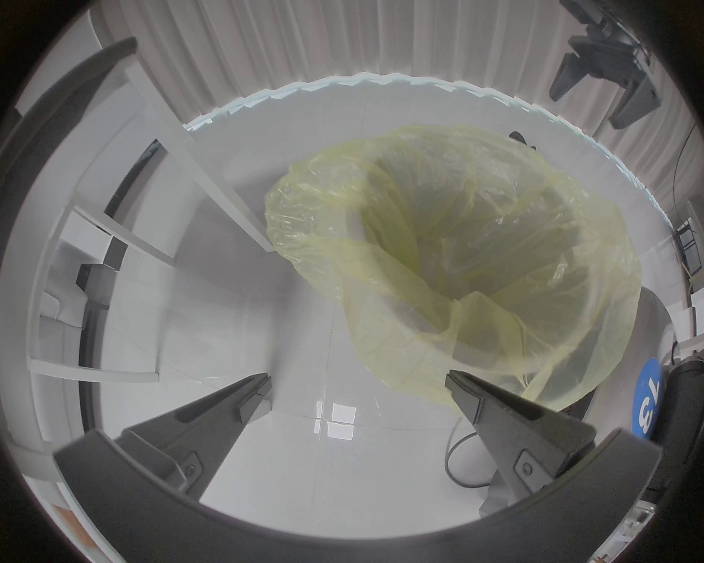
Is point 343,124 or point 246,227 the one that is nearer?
point 246,227

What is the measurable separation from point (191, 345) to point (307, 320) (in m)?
0.311

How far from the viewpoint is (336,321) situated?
1.143ft

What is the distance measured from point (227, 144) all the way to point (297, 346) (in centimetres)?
94.1

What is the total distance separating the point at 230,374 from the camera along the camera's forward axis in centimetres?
33.0

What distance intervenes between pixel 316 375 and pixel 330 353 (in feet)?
0.159

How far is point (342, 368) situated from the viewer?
317 mm

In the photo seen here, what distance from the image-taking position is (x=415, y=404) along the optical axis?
284 millimetres

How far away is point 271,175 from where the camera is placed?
0.508 meters

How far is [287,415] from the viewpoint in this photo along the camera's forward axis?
29.7 cm

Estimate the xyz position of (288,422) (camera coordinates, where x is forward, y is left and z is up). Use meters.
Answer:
(0.292, 0.118, -0.262)

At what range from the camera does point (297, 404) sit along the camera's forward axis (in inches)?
11.93

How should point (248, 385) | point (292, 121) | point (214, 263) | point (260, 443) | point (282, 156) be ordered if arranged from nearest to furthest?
1. point (248, 385)
2. point (260, 443)
3. point (214, 263)
4. point (282, 156)
5. point (292, 121)

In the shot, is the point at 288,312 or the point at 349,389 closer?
the point at 349,389

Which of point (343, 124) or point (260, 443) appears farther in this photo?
point (343, 124)

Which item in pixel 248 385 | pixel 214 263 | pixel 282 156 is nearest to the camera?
pixel 248 385

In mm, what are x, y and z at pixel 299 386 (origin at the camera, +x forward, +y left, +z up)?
(313, 97, -192)

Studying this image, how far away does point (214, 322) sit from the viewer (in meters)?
0.371

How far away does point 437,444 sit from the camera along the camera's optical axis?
254 mm

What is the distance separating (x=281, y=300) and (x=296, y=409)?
8.41 inches

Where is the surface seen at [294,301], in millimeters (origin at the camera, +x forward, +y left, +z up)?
(368, 116, -41)

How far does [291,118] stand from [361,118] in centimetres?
32.6

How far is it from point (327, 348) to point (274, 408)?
0.526 ft
